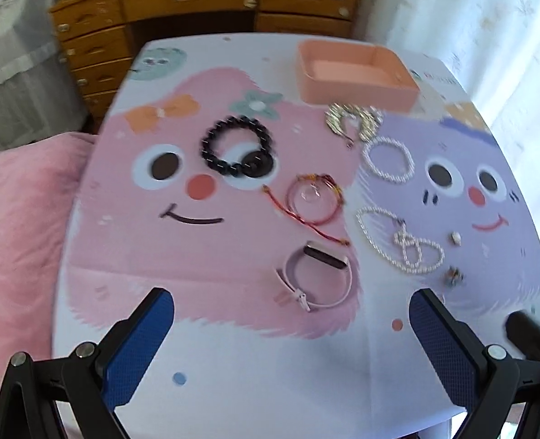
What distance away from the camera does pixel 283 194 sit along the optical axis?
1.005 ft

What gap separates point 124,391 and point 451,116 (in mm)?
543

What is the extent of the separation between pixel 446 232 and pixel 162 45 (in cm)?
59.4

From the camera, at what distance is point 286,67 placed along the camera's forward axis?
0.420 m

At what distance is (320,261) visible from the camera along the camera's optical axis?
273 mm

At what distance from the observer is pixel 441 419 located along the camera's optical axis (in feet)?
0.638

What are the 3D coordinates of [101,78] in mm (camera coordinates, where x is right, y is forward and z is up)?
(-747, 943, 602)

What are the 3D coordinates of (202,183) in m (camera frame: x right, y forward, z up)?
(-0.076, 0.309, 0.040)

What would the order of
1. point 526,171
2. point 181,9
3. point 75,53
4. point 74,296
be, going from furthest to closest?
1. point 75,53
2. point 181,9
3. point 526,171
4. point 74,296

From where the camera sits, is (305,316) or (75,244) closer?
(305,316)

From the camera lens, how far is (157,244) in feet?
0.903

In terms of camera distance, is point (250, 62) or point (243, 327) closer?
point (243, 327)

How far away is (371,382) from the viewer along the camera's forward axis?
219 mm

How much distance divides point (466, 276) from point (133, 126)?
47.7cm

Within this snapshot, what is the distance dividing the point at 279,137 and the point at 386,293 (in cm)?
22.4

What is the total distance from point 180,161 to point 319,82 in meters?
0.207

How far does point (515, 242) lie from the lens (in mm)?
286

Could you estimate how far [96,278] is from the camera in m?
0.255

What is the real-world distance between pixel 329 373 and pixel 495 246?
27.4 cm

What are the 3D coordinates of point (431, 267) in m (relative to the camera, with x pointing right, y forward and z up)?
(0.177, 0.269, -0.055)

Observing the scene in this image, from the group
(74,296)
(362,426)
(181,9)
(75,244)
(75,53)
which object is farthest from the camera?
(75,53)

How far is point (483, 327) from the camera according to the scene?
0.237 meters
